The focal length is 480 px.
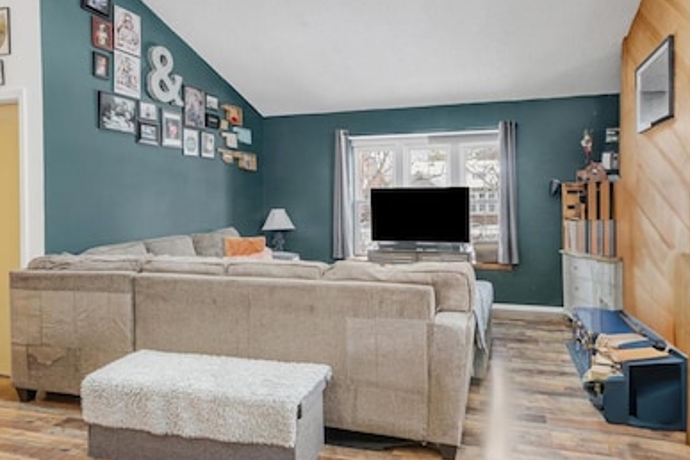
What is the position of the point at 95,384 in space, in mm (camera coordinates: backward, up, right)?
(-2250, -702, -1153)

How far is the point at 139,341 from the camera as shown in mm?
2757

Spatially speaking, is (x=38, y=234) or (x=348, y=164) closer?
(x=38, y=234)

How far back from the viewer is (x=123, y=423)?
224 centimetres

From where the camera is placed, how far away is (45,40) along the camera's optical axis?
3.22 meters

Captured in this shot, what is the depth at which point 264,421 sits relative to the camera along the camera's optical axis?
2.05m

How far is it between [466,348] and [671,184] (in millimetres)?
1790

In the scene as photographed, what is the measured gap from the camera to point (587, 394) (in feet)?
10.1

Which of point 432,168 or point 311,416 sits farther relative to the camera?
point 432,168

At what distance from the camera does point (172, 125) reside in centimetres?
450

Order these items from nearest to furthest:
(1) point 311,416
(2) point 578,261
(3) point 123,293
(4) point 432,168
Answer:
(1) point 311,416, (3) point 123,293, (2) point 578,261, (4) point 432,168

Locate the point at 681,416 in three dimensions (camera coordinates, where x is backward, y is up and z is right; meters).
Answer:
(-2.64, -0.97, 1.77)

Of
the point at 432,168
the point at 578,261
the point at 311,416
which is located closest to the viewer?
the point at 311,416

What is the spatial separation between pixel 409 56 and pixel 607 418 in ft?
11.1

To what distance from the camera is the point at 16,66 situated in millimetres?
3241

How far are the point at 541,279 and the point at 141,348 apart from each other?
4252mm

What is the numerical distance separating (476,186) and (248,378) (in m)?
4.19

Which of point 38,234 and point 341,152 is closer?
point 38,234

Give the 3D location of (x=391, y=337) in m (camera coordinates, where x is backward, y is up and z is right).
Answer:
(-2.33, -0.50, 0.22)

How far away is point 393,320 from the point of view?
232cm

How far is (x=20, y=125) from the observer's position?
3.23m

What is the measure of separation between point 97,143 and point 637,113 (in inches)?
164

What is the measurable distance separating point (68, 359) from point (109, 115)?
191 centimetres
